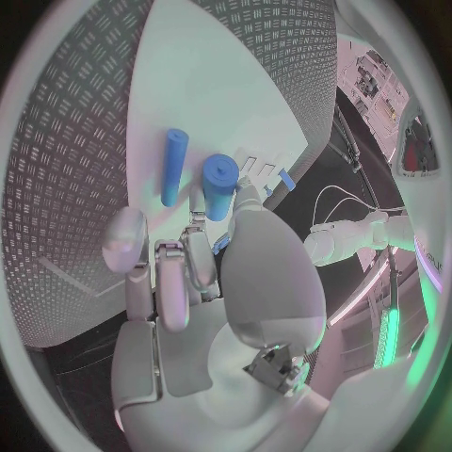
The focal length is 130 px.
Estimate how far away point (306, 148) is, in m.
0.284
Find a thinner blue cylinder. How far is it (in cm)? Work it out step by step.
Location: (174, 167)
Edge pixels: (165, 205), (179, 129)
Apparent span = √((179 - 165)² + (205 - 129)²) = 77 px
Actual span ≈ 4.8 cm
Depth = focal length · actual span / apparent span = 130 · 4.8 / 77 = 8.1 cm
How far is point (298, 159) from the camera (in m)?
0.305
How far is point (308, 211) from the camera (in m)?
0.669
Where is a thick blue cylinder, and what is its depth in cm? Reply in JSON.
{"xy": [220, 185], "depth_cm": 10.9}
